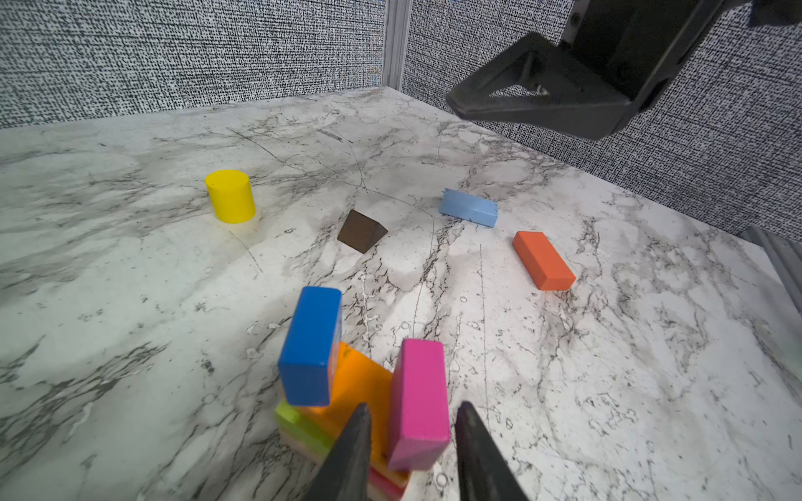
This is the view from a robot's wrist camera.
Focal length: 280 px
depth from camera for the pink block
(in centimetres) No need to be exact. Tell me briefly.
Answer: That's 8 cm.
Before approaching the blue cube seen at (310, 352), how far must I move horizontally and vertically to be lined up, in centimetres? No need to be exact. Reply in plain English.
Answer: 3 cm to the left and 2 cm up, then it's aligned.
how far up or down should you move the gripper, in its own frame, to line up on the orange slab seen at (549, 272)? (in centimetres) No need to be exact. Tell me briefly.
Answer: You'd move 3 cm down.
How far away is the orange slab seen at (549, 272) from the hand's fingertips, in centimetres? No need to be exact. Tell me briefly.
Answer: Roughly 19 cm.
